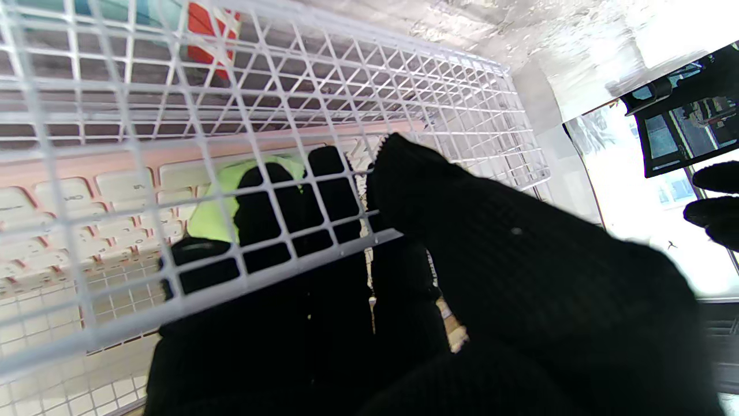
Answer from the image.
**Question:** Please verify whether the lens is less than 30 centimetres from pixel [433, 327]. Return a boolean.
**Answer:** True

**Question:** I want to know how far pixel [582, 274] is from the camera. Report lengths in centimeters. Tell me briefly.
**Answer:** Its depth is about 4.5 centimetres.

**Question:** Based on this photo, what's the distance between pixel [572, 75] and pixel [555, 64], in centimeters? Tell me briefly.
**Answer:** Just about 6.6 centimetres.

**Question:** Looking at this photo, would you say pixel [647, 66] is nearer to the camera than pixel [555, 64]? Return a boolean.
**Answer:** False

